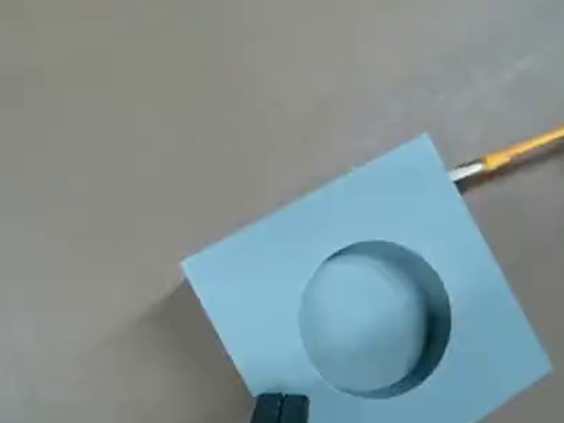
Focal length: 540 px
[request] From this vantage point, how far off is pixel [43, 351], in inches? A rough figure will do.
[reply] Estimated at 9 in.
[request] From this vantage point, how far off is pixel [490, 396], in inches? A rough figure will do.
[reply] Estimated at 7 in.
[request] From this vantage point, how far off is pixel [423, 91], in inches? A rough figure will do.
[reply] Estimated at 10 in.
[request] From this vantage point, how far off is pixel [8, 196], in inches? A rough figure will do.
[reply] Estimated at 9 in.
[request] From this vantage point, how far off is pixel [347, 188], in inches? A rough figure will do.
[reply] Estimated at 7 in.
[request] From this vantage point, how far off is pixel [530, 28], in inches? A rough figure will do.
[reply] Estimated at 11 in.
